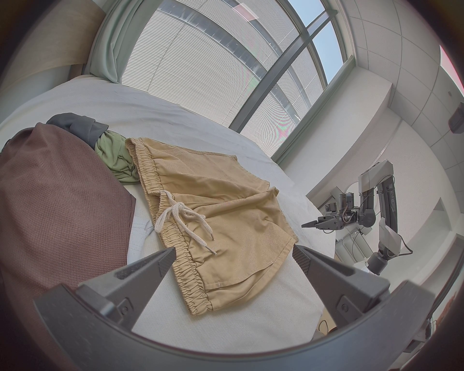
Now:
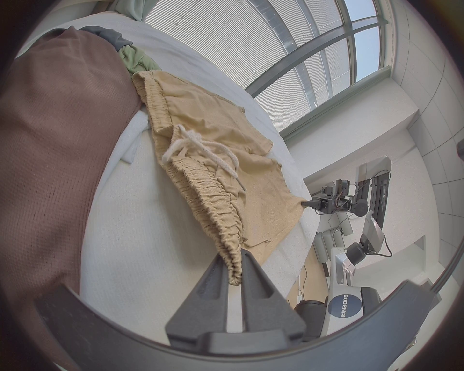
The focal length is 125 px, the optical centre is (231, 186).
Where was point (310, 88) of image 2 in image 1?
[288, 103]
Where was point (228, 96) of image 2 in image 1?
[215, 146]
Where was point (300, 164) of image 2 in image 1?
[301, 180]
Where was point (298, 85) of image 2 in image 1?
[277, 104]
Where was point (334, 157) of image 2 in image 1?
[331, 163]
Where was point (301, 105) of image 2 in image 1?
[285, 123]
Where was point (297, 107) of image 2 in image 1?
[282, 127]
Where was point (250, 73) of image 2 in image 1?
[230, 110]
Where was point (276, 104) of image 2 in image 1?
[262, 131]
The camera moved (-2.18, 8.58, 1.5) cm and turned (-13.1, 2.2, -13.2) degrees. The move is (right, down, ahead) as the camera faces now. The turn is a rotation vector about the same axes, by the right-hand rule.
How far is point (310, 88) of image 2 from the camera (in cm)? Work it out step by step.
Match in image 1: (288, 103)
Lens distortion: too large to triangulate
Depth by eye ≈ 124.7 cm
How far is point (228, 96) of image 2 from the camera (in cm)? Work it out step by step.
Match in image 1: (215, 146)
Lens distortion: too large to triangulate
Depth by eye ≈ 49.3 cm
